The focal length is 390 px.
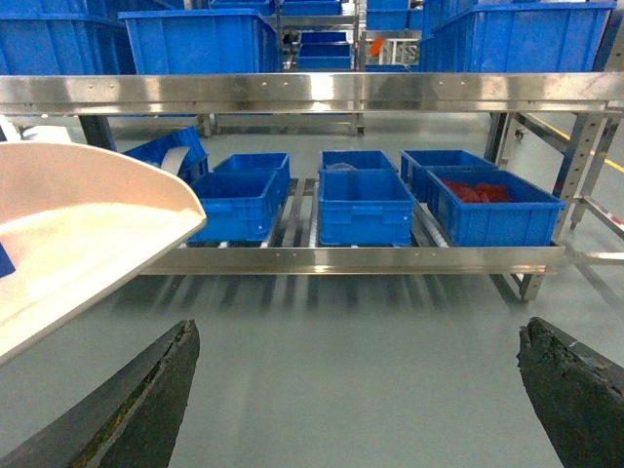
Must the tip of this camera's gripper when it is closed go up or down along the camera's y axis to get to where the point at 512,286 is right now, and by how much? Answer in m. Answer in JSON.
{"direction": "down", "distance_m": 0.162}

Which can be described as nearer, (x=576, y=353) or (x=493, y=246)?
(x=576, y=353)

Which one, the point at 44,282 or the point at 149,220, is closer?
the point at 44,282

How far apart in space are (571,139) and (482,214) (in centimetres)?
35.9

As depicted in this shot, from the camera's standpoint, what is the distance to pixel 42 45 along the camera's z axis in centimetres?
101.2

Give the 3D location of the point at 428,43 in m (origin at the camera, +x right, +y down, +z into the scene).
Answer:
(0.429, -0.795, 1.534)

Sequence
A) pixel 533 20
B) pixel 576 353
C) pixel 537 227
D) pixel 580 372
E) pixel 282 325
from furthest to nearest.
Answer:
pixel 282 325
pixel 537 227
pixel 533 20
pixel 576 353
pixel 580 372

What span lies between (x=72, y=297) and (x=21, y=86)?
109.2 centimetres

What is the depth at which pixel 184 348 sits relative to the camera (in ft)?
0.294

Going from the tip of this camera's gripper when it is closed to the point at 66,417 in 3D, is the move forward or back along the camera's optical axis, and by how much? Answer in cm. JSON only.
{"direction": "back", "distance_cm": 3.5}

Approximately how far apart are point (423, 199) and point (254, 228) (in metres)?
0.770

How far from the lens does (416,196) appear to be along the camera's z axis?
69.50 inches

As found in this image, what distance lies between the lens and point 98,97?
102.5cm

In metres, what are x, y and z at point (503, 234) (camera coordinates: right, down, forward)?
(0.603, -0.030, 1.279)

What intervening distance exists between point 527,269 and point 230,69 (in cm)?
110.8

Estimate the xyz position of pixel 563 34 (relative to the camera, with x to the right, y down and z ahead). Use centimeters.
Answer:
(59.8, -51.7, 95.5)

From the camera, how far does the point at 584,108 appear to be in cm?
101.8

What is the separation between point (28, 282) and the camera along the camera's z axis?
0.257m

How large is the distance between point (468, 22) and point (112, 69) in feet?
3.230

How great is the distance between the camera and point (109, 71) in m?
1.110

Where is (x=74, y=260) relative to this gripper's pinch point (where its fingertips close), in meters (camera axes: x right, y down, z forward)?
(-0.183, -0.011, 0.173)

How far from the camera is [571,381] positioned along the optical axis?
0.259 feet

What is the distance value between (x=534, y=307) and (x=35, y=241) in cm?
169.1

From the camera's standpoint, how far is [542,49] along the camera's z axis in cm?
97.2

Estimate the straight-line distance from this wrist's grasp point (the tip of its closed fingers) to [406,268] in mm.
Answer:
1235

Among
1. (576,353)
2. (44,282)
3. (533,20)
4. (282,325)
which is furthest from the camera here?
(282,325)

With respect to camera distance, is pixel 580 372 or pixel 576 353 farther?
pixel 576 353
